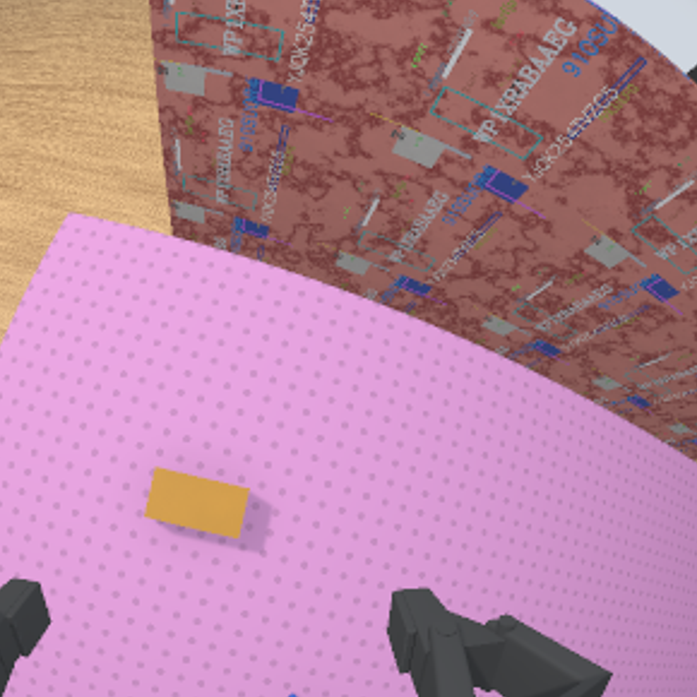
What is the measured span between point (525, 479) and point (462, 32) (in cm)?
49.6

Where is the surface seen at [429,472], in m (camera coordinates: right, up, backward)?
(0.083, -0.122, -0.447)

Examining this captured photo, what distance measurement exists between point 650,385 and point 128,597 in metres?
1.10

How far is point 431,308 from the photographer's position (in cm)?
96.2

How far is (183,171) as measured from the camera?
0.73 metres

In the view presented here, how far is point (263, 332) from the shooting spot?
449 millimetres

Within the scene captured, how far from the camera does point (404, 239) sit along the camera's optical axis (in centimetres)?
78.2

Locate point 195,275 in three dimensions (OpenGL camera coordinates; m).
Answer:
(-0.153, 0.079, -0.451)

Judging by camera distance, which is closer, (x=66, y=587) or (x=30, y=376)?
(x=66, y=587)

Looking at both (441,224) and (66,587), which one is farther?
(441,224)

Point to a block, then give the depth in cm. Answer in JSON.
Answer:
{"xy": [195, 503], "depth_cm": 34.8}

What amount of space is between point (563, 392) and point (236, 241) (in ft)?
2.20

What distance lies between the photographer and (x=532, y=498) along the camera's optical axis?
0.47 metres

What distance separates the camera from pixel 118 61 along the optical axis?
1472 mm

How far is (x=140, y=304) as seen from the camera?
42.5cm

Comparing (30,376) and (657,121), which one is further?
(657,121)

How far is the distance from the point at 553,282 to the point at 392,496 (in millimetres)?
530

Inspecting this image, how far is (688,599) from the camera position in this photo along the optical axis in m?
0.51
